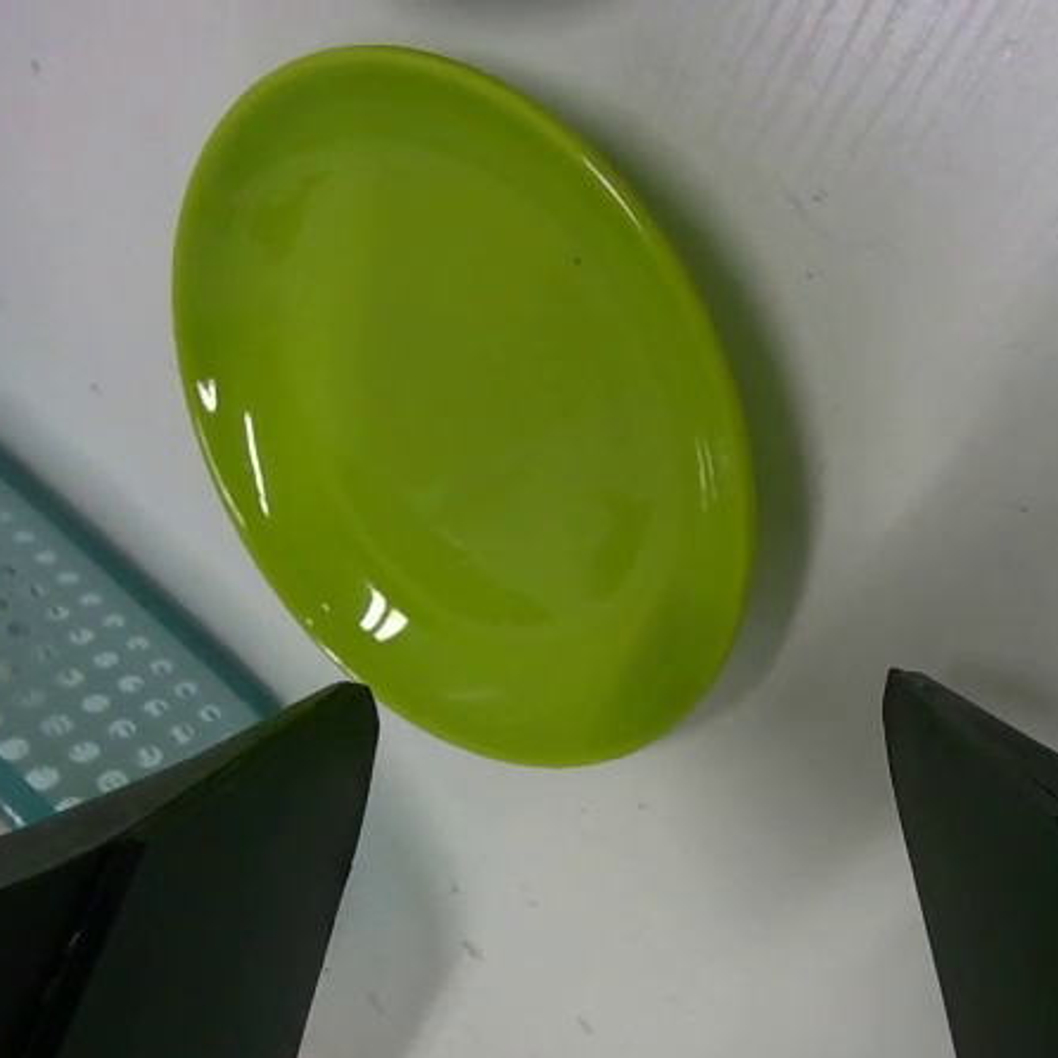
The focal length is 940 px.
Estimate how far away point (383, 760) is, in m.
0.29
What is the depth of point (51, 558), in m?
0.30
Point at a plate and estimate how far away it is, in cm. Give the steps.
Location: (463, 404)
Edge pixels: (284, 66), (643, 744)
Span in the image = √((643 - 284)² + (744 - 66)²) = 767 px
Real span ≈ 14.7 cm
Distance from the camera = focal length · real span / span in the image = 940 · 14.7 / 767 = 18.0 cm
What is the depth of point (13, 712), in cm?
25.1
